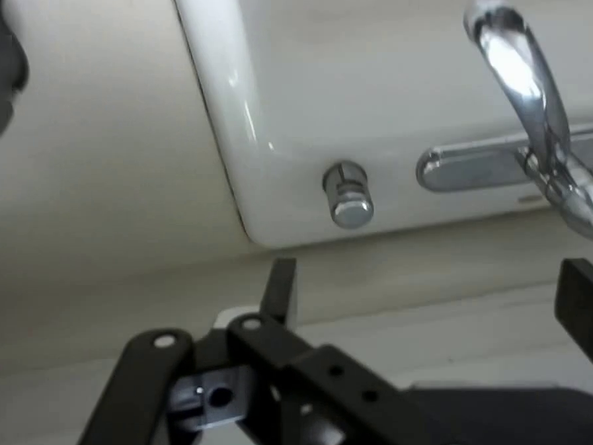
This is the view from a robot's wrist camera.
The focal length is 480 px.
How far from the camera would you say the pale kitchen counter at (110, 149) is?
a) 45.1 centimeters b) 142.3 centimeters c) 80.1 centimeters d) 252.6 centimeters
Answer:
a) 45.1 centimeters
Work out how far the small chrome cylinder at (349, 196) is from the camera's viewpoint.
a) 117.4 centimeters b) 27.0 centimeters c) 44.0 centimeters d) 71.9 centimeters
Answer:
c) 44.0 centimeters
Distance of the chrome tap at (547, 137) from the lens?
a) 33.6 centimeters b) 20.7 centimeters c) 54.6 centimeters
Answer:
a) 33.6 centimeters
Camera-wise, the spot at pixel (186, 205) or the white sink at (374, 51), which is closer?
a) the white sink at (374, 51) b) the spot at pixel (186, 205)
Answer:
a) the white sink at (374, 51)
